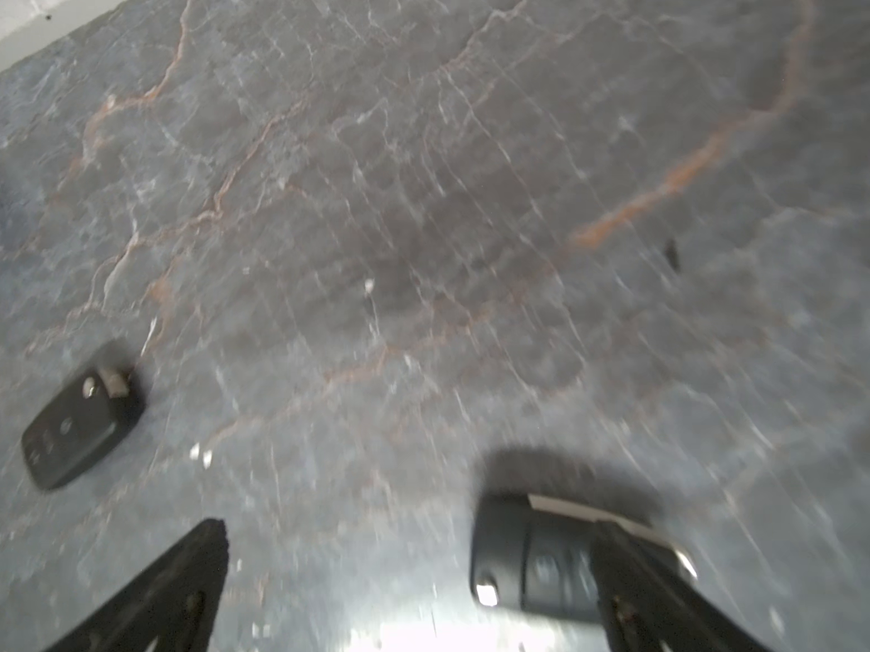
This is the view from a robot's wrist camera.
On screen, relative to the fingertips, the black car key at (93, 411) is higher.
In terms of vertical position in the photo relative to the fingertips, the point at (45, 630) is further down.
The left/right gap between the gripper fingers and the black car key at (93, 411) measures 14.1 centimeters left.
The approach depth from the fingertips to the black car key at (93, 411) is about 6.7 centimeters.
